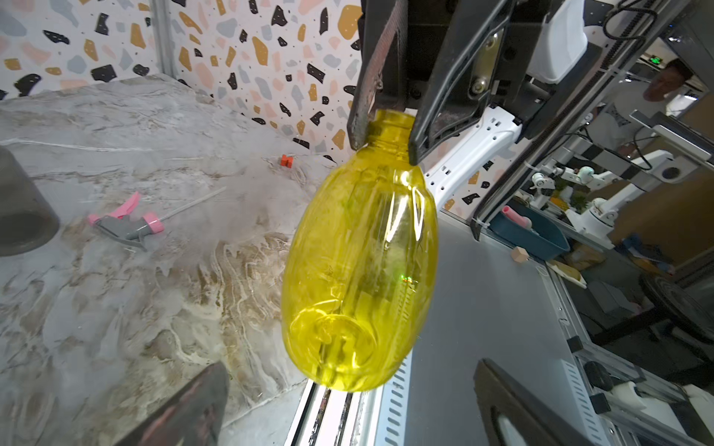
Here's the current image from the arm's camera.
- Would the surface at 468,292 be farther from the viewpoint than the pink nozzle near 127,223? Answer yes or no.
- Yes.
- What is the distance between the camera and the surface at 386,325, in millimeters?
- 127 millimeters.
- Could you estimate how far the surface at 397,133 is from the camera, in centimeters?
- 12.0 centimeters.
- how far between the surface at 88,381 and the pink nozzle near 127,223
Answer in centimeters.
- 19.9 centimeters.
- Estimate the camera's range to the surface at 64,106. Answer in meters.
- 0.495 meters.
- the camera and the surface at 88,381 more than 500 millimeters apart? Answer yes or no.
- No.
